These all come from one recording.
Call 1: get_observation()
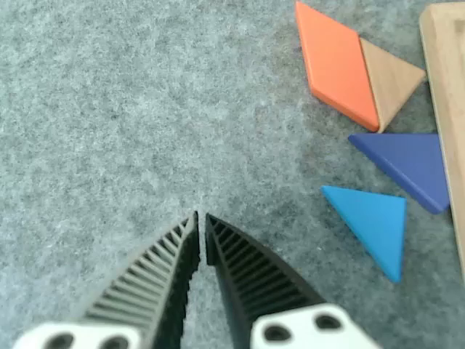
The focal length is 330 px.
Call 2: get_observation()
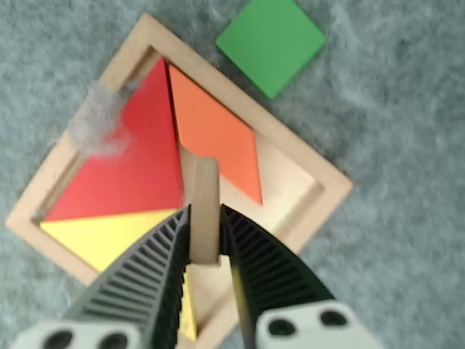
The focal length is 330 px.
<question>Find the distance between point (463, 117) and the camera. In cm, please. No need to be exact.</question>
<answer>Point (463, 117) sits 14 centimetres from the camera.</answer>
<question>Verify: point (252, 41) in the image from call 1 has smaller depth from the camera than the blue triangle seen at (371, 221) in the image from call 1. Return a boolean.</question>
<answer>False</answer>
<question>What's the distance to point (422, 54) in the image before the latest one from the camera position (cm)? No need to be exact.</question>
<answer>By my estimate, point (422, 54) in the image before the latest one is 15 centimetres from the camera.</answer>
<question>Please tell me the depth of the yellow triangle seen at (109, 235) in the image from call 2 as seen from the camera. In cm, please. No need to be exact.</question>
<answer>The range from the camera to the yellow triangle seen at (109, 235) in the image from call 2 is 16 centimetres.</answer>
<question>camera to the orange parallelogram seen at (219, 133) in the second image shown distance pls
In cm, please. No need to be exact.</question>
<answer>The range from the camera to the orange parallelogram seen at (219, 133) in the second image shown is 15 centimetres.</answer>
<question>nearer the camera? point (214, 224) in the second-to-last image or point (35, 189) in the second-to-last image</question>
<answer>Of point (214, 224) in the second-to-last image and point (35, 189) in the second-to-last image, the camera is closer to point (214, 224) in the second-to-last image.</answer>
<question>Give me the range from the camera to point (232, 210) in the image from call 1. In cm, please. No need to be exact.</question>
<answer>Looking through the camera, point (232, 210) in the image from call 1 is about 15 centimetres away.</answer>
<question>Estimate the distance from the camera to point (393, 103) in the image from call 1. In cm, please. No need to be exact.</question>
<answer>The image puts point (393, 103) in the image from call 1 at a depth of 14 centimetres.</answer>
